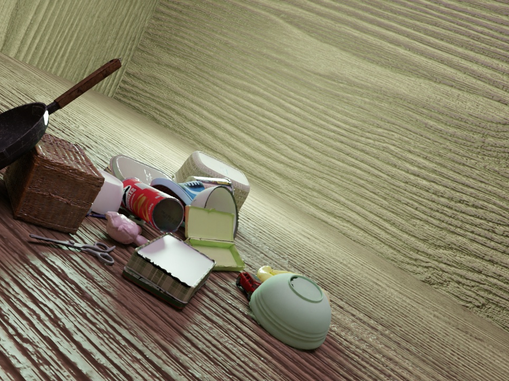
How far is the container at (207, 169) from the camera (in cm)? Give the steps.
Edge pixels: (182, 164), (248, 194)
Actual size ≈ 23.2 cm
Apparent size = √((248 - 182)² + (194 - 164)²) = 72 px
Focal length ≈ 490 px
Depth = focal length · actual size / apparent size = 490 · 23.2 / 72 = 157.9 cm
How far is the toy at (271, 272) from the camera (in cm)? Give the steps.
Edge pixels: (256, 271), (328, 292)
Actual size ≈ 15.4 cm
Apparent size = √((328 - 256)² + (292 - 271)²) = 75 px
Depth = focal length · actual size / apparent size = 490 · 15.4 / 75 = 100.6 cm
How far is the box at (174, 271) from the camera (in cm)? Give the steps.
Edge pixels: (135, 248), (200, 287)
Actual size ≈ 13.0 cm
Apparent size = √((200 - 135)² + (287 - 248)²) = 76 px
Depth = focal length · actual size / apparent size = 490 · 13.0 / 76 = 83.8 cm
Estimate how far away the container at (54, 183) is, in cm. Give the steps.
Edge pixels: (71, 142), (26, 222)
Actual size ≈ 15.6 cm
Apparent size = √((71 - 26)² + (222 - 142)²) = 92 px
Depth = focal length · actual size / apparent size = 490 · 15.6 / 92 = 83.1 cm
